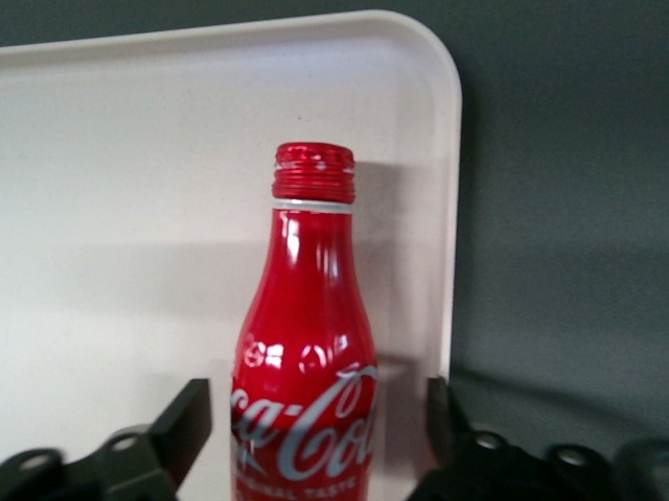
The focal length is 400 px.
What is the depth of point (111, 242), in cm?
20.0
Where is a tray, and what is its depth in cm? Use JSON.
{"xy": [140, 140], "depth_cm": 19.4}
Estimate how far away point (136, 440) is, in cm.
10.1
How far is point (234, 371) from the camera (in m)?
0.137
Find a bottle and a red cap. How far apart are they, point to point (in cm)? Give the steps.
Bottle: pixel (305, 357), depth ≈ 12.4 cm
Red cap: pixel (315, 171), depth ≈ 13.1 cm
Difference in the image plane ≈ 5.9 cm
Depth difference = 13.1 − 12.4 = 0.7 cm
Straight-line distance = √(difference in the image plane² + depth difference²) = √(5.9² + 0.7²) = 5.9 cm
